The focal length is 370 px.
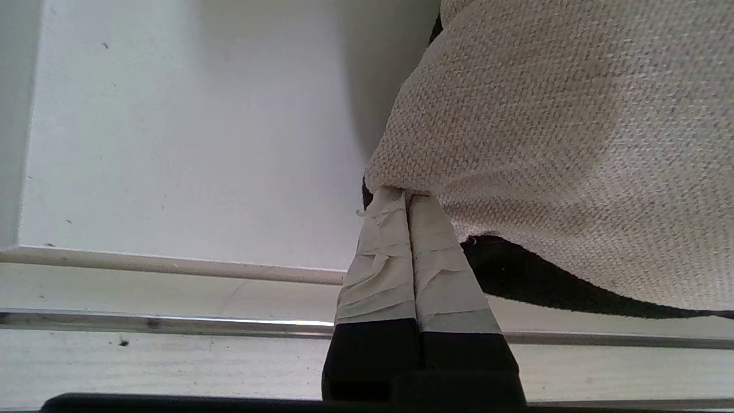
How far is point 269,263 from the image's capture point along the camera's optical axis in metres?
0.184

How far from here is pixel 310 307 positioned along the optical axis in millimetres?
192

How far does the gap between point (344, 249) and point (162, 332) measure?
0.094m

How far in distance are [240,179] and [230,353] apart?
0.280 ft

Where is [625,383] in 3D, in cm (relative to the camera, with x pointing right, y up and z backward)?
(17.1, -11.4, -24.6)

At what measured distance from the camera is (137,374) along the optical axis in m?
0.174

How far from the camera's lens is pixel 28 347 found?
160 mm

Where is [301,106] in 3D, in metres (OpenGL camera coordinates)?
(-0.032, 0.050, -0.177)

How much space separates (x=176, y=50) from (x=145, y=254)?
9.2 cm

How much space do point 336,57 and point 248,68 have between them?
41 mm

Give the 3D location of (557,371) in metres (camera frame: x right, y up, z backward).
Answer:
(0.117, -0.099, -0.231)

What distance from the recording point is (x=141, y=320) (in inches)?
6.82

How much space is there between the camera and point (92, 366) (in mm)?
169

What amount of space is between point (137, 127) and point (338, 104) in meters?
0.089

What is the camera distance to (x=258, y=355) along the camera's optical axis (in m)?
0.187

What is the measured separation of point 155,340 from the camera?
6.90 inches

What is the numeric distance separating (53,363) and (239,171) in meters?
0.117

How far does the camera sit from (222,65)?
0.167 m
